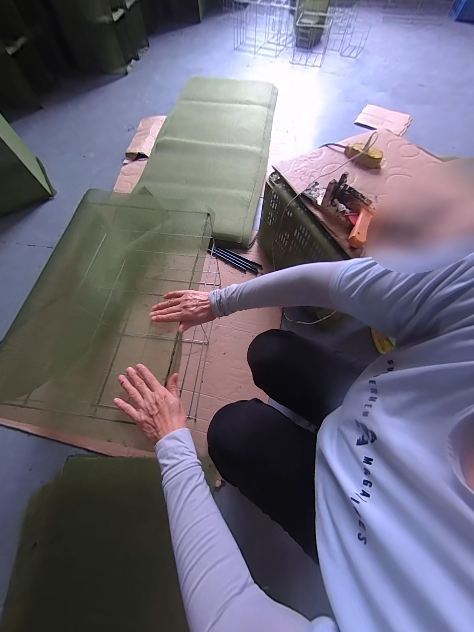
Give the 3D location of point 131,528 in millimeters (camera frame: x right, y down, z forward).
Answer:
(-358, 717, 724)

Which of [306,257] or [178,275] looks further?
[178,275]

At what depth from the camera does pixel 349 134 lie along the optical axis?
1.468 metres

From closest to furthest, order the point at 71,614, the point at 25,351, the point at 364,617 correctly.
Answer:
the point at 364,617 < the point at 71,614 < the point at 25,351

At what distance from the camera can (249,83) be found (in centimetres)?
164.1

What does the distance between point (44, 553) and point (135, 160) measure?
5.995 ft

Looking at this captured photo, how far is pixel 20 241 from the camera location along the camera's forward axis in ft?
3.612

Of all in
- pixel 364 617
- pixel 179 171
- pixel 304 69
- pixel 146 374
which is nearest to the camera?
pixel 364 617

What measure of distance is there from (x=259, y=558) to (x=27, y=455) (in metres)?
0.846

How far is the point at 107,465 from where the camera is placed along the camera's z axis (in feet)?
2.683

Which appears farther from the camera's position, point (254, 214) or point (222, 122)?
point (222, 122)

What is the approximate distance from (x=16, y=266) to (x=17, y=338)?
41.4cm

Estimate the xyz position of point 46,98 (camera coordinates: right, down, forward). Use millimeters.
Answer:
(-1371, -1566, 1539)

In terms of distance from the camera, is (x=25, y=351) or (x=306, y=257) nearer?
(x=306, y=257)

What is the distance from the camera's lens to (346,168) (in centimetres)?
75.1

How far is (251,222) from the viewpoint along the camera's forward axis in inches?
42.20

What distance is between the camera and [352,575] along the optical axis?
7.56 inches

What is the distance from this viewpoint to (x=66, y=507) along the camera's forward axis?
2.285 ft

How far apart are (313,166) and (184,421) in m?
0.924

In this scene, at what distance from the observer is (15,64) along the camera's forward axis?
1389mm

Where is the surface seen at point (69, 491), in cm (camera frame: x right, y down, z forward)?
(-56.0, 58.6, 71.7)

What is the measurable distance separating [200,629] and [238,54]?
3.081m

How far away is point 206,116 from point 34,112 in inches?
47.78
